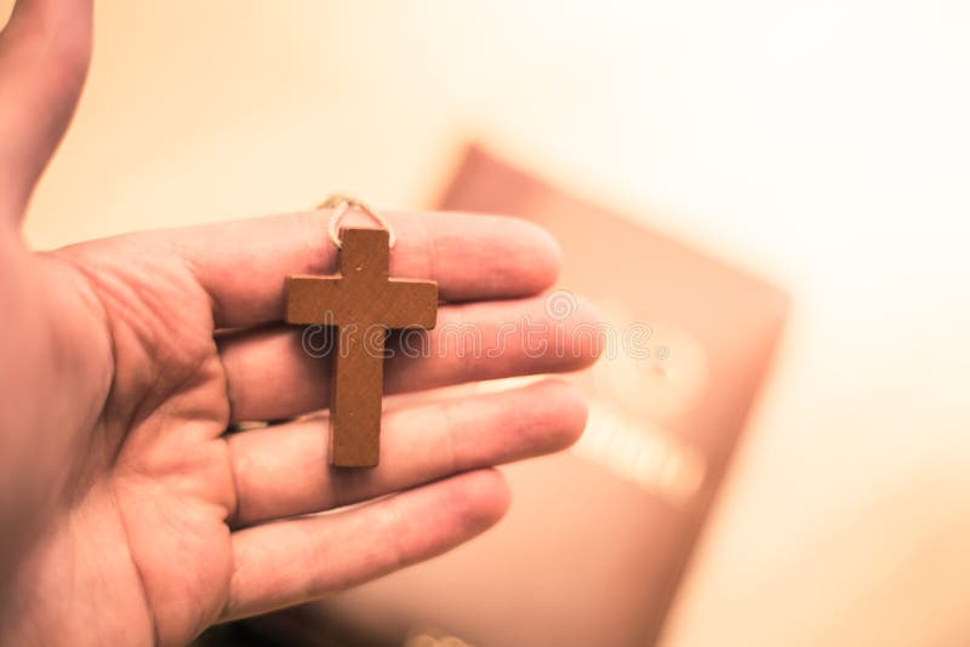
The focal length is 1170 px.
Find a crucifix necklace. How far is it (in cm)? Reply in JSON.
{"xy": [359, 328], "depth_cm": 21.9}
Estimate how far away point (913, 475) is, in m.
0.267
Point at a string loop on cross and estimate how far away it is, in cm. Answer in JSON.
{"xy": [342, 211], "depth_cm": 22.3}
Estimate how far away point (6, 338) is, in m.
0.173
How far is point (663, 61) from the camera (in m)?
0.284
